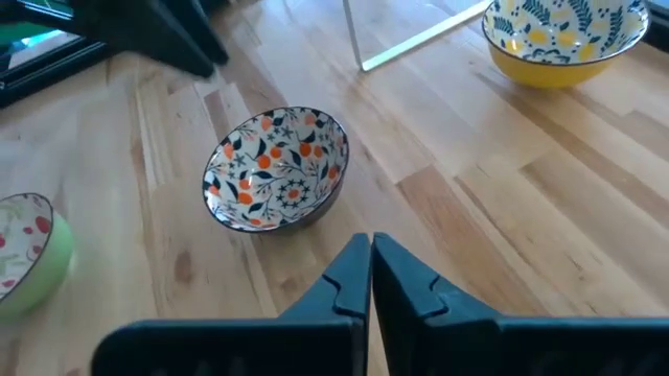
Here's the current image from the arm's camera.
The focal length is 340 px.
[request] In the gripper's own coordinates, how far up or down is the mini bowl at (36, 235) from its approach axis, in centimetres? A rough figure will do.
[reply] down: 11 cm
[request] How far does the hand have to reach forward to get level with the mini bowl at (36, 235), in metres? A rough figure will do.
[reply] approx. 0.20 m
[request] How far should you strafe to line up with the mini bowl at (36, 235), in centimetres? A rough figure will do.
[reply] left: 32 cm
